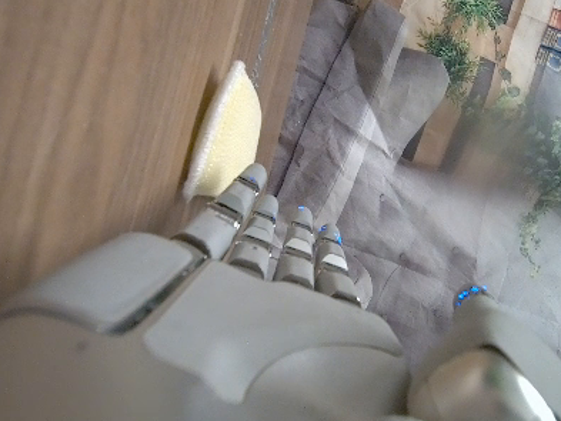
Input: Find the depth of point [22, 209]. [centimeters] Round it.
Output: ~10 cm.
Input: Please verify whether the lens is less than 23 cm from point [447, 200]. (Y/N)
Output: N.
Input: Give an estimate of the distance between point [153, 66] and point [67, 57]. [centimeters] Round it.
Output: ~4 cm.
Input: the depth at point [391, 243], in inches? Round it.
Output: ~21 in.
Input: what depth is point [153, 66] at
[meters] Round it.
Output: ~0.14 m.
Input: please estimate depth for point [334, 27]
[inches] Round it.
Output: ~21 in.
